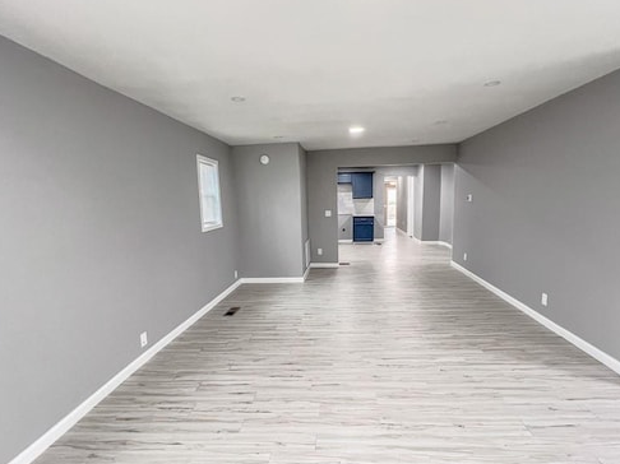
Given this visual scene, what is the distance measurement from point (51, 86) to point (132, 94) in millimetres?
782

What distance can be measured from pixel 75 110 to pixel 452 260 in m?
6.39

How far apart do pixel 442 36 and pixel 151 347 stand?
3383mm

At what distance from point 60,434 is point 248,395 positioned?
1.17 m

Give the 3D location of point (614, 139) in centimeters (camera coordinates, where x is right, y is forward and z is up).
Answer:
(245, 254, 73)

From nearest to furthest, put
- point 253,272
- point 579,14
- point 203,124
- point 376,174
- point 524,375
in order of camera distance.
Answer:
point 579,14 < point 524,375 < point 203,124 < point 253,272 < point 376,174

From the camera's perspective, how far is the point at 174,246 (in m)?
3.55

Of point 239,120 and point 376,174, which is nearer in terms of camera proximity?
point 239,120

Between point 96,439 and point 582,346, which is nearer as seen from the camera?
point 96,439

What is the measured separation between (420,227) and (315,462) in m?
8.84

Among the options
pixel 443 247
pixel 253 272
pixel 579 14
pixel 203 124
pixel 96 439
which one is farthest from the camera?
pixel 443 247

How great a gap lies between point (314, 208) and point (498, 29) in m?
5.02

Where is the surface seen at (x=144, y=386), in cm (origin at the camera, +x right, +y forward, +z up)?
(-132, 256, -125)

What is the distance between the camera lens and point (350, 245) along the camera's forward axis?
9844mm

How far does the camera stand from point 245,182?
5.52 meters

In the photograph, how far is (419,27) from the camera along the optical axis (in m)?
1.79

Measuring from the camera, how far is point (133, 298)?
9.28ft

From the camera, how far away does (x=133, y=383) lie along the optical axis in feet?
8.59

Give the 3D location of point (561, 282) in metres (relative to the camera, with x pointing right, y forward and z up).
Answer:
(2.55, 3.14, -0.52)

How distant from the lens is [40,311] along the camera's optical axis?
1951 mm

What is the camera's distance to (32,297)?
1909mm

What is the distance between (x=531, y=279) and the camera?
3.69m

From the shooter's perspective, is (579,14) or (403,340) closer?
(579,14)
